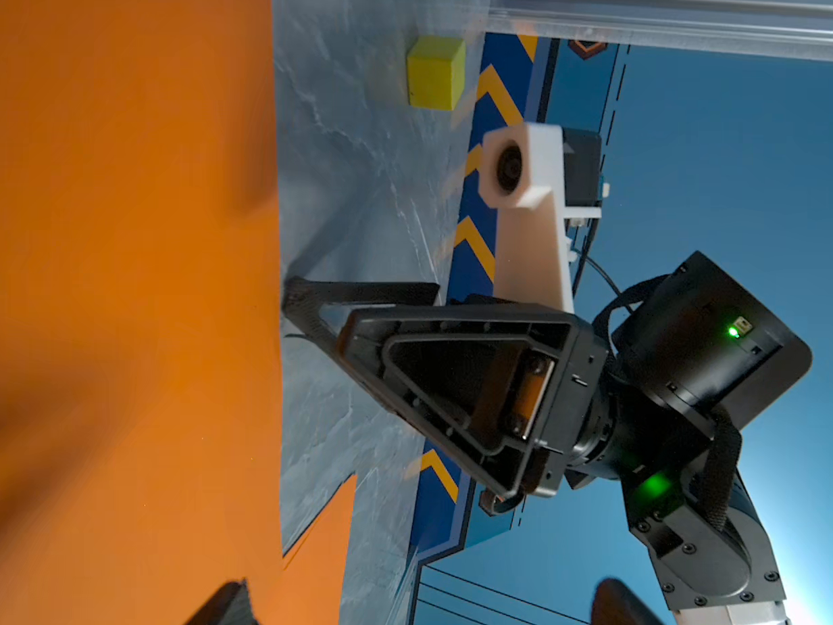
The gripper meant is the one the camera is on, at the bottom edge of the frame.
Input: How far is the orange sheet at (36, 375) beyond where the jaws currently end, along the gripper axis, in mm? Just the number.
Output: 27
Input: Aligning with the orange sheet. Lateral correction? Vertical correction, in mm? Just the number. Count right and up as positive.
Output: -88, 37
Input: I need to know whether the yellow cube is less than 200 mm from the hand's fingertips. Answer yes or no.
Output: No.
